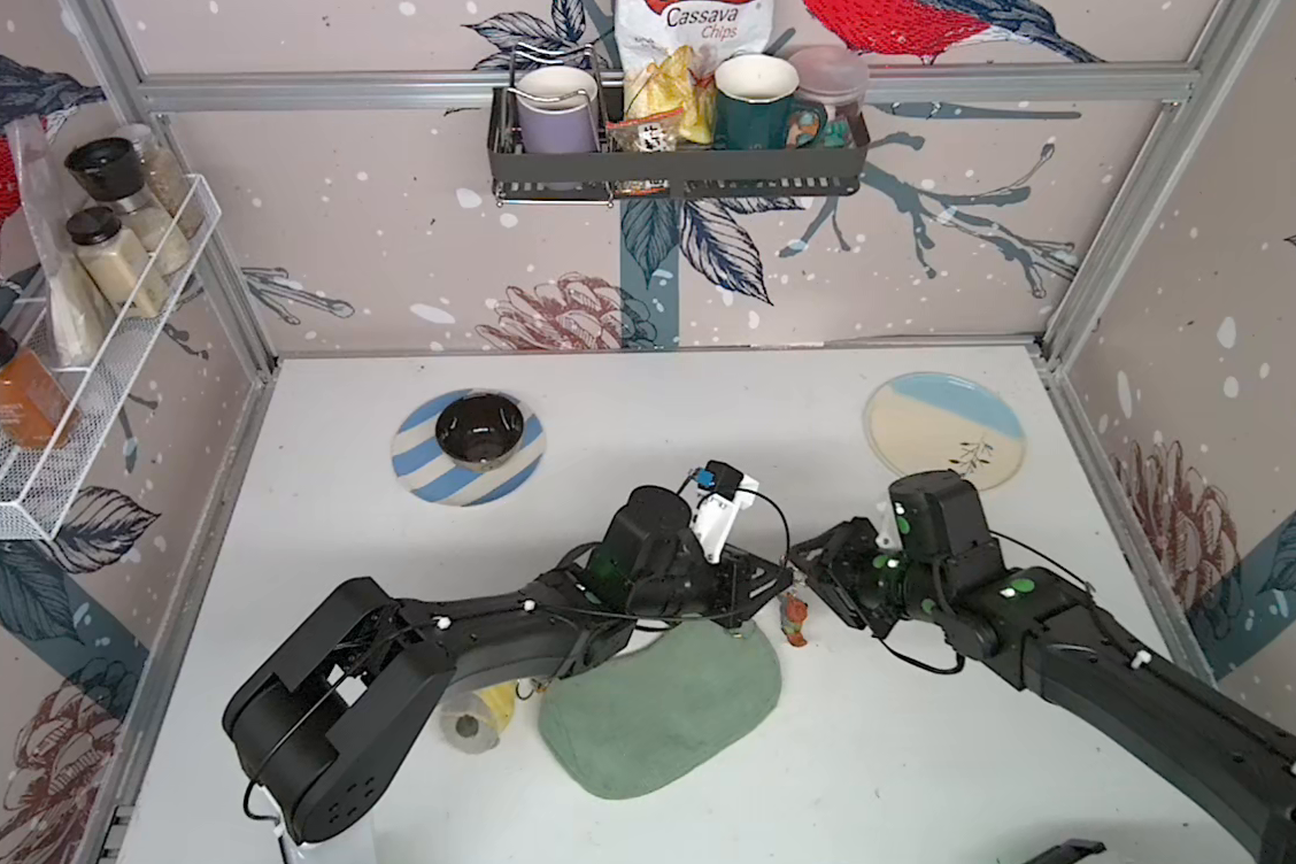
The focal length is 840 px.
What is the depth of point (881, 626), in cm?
77.0
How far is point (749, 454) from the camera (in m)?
1.110
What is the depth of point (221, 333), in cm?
119.0
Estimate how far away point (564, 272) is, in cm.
120.3
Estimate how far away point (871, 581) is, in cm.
73.1
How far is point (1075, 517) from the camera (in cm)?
107.7
